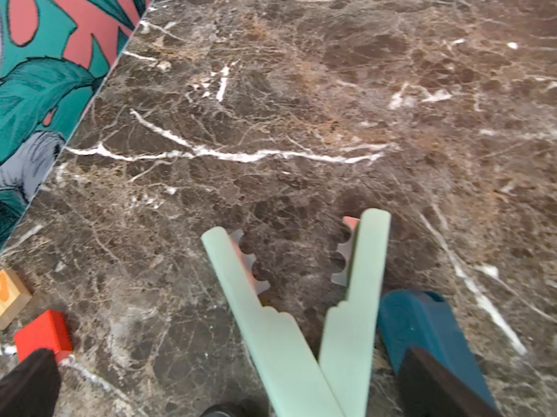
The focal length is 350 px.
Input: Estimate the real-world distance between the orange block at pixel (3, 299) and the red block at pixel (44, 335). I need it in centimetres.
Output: 5
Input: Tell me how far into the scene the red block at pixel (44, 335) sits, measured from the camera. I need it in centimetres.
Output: 23
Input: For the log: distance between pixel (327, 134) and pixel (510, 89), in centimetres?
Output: 13
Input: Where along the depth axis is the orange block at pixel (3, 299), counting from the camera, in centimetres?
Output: 24
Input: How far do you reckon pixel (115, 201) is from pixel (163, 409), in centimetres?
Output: 15
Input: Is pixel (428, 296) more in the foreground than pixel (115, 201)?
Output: yes
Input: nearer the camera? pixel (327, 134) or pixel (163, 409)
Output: pixel (163, 409)
